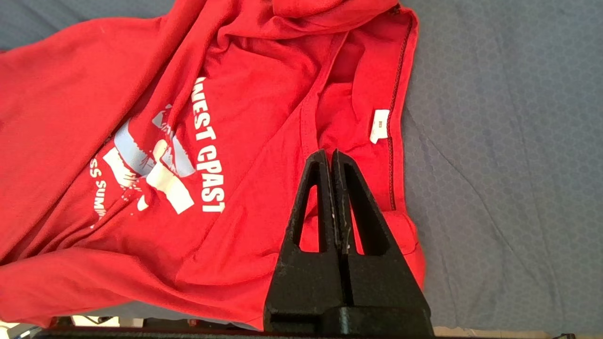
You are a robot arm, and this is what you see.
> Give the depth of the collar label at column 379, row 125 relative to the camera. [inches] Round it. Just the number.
11
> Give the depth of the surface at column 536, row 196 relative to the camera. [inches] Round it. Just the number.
10
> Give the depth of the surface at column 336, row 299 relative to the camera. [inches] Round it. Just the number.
3
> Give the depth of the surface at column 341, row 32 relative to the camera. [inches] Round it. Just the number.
10
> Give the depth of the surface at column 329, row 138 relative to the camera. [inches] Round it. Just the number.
11
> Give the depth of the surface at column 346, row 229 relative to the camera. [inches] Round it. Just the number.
4
